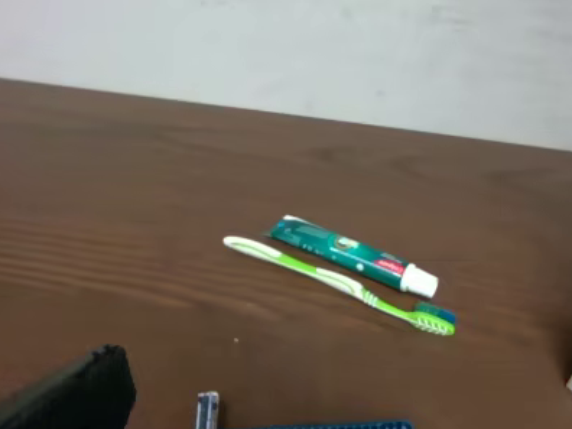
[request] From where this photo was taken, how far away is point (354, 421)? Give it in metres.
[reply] 0.263 m
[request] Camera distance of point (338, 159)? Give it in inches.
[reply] 20.5 in
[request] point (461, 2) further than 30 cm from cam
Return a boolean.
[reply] true
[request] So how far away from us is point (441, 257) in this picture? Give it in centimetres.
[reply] 38.6 cm
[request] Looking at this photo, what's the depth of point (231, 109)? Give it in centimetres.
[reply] 61.8 cm
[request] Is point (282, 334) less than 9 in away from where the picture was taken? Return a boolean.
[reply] false
